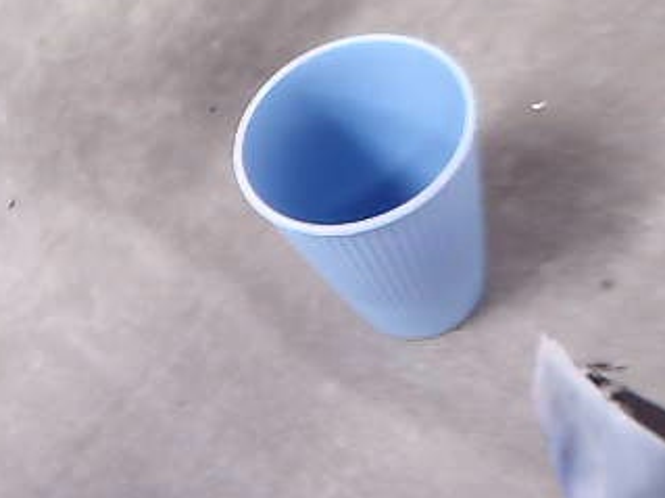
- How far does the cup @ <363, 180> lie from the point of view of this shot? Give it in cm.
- Roughly 38.3 centimeters from the viewpoint.
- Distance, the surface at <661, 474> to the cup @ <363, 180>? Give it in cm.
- About 27.9 centimeters apart.
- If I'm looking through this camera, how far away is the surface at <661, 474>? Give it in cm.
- It's 10.9 centimeters away.
